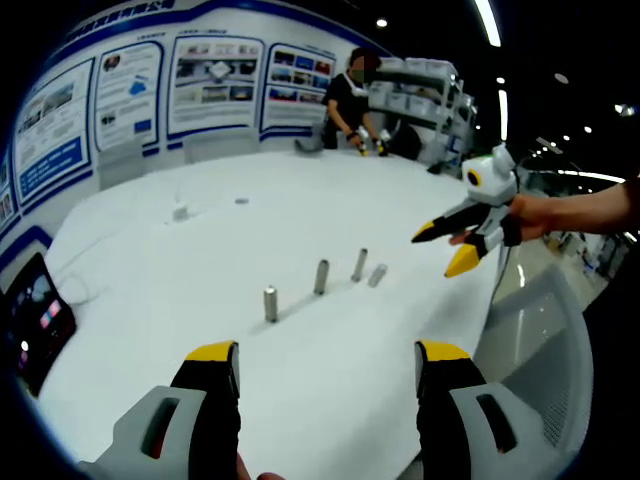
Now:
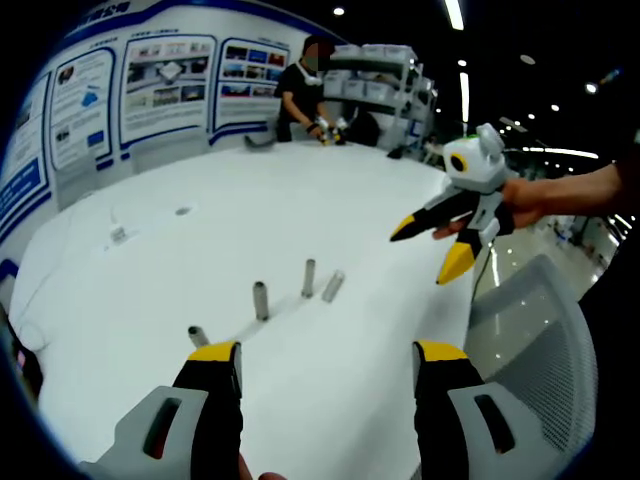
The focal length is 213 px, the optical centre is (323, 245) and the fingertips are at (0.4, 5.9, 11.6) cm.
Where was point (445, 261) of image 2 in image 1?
[453, 259]
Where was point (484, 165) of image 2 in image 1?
[495, 181]
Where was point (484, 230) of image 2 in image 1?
[489, 236]
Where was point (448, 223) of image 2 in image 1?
[464, 231]
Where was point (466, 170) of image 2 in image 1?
[480, 185]
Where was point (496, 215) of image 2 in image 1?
[501, 224]
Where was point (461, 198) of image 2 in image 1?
[476, 210]
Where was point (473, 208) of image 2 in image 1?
[484, 218]
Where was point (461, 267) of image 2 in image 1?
[466, 265]
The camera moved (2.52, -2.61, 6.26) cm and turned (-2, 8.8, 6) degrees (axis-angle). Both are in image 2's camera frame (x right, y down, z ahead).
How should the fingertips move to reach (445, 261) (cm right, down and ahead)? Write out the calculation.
In image 1: (453, 259)
Lens distortion: too large to triangulate
Depth ≈ 18.4 cm
Right of the camera ≈ 11.9 cm
Down from the camera ≈ 1.6 cm
From the fingertips = (right, down, depth) - fingertips = (11.9, 1.6, 18.4) - (0.4, 5.9, 11.6) = (11.5, -4.3, 6.8) cm
Is that point where the fingertips would close? no
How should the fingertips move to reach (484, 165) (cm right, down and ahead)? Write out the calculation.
In image 1: (495, 181)
Lens distortion: too large to triangulate
Depth ≈ 17.7 cm
Right of the camera ≈ 18.2 cm
Down from the camera ≈ -9.0 cm
From the fingertips = (right, down, depth) - fingertips = (18.2, -9.0, 17.7) - (0.4, 5.9, 11.6) = (17.8, -14.9, 6.1) cm
Is that point where the fingertips would close? no
